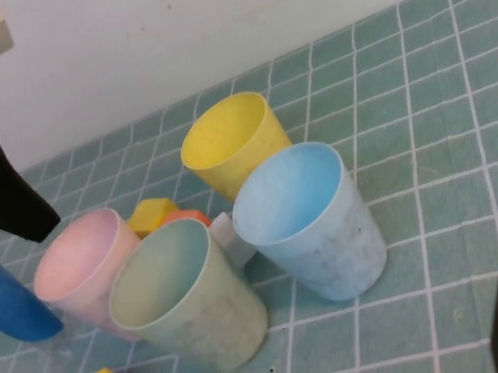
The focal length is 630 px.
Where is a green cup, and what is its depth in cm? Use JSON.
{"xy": [171, 281], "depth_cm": 44.7}
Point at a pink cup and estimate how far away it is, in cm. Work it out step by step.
Pixel: (77, 270)
Opposite edges: (81, 318), (123, 222)
Size in the image = sqrt((123 - 81)^2 + (318 - 222)^2) = 105 px
True size: about 7.4 cm
Depth = focal length * true size / size in the image = 630 * 7.4 / 105 = 44.4 cm
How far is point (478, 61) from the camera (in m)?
0.519
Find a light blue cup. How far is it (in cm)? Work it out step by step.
Pixel: (299, 209)
Opposite edges: (268, 159), (346, 298)
Size in the image = sqrt((346 - 268)^2 + (298 - 159)^2) = 159 px
True size: about 10.5 cm
Depth = focal length * true size / size in the image = 630 * 10.5 / 159 = 41.6 cm
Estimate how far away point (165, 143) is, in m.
0.695
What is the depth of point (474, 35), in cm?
54.4
